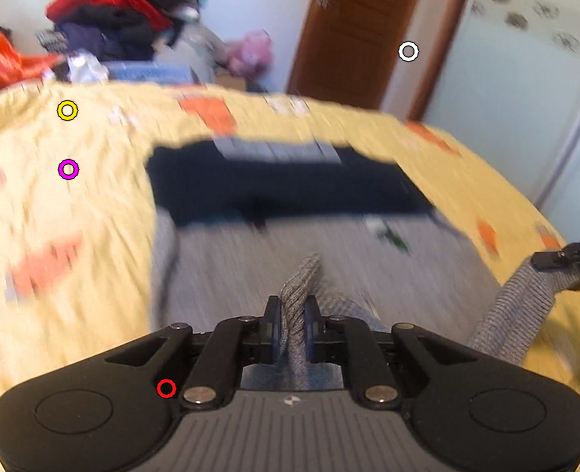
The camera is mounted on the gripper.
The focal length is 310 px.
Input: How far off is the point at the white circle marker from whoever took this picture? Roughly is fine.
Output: The point at the white circle marker sits 2.16 metres from the camera.
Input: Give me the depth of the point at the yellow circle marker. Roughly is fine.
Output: Relative to the camera, the point at the yellow circle marker sits at a depth of 0.39 metres.
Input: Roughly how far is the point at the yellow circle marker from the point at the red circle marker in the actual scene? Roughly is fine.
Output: The distance from the point at the yellow circle marker to the point at the red circle marker is 0.53 metres.
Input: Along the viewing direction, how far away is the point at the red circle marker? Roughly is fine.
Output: The point at the red circle marker sits 0.07 metres from the camera.
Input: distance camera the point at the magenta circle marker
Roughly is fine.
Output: The point at the magenta circle marker lies at roughly 0.30 metres from the camera.
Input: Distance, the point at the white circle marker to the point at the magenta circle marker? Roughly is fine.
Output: The 3D distance between the point at the white circle marker and the point at the magenta circle marker comes to 2.70 metres.
